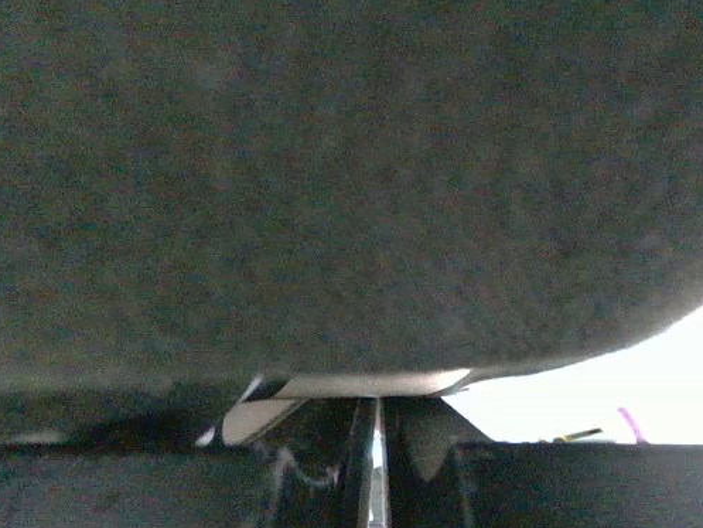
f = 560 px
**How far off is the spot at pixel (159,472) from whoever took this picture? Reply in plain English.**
The spot at pixel (159,472) sits about 3.3 cm away.

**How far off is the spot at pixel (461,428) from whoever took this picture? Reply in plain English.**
The spot at pixel (461,428) sits about 8.4 cm away.

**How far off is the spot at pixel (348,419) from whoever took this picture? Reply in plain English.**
The spot at pixel (348,419) sits about 8.9 cm away.

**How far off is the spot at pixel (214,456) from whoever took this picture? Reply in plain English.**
The spot at pixel (214,456) sits about 3.5 cm away.

